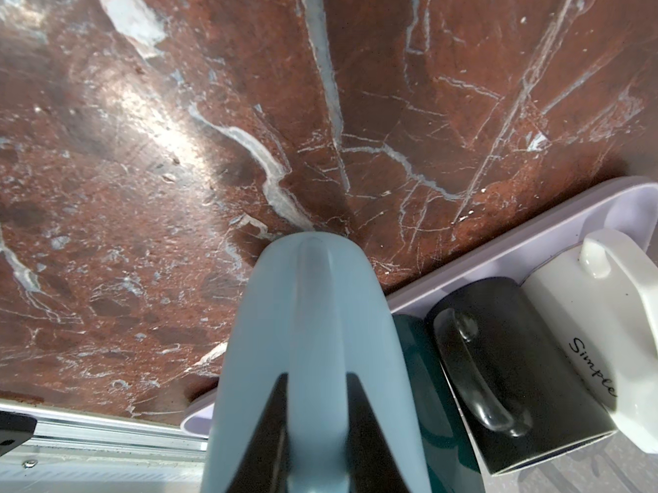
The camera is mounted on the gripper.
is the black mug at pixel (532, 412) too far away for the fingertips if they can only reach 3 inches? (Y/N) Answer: Y
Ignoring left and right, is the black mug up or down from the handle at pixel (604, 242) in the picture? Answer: down
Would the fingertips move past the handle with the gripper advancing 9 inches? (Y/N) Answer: Y
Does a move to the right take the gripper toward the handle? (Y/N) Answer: Y
